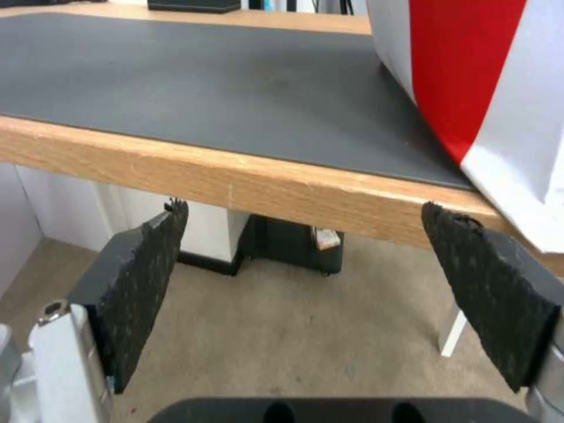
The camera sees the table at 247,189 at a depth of 7.8 inches.
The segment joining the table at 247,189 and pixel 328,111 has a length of 4.2 inches.
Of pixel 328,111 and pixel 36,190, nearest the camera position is pixel 328,111.
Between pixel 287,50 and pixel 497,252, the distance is 15.2 inches.
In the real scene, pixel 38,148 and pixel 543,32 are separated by 13.0 inches, point to point.
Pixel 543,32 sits 4.9 inches from the camera.
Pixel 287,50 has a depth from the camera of 16.5 inches.
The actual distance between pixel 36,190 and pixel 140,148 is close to 55.5 inches.
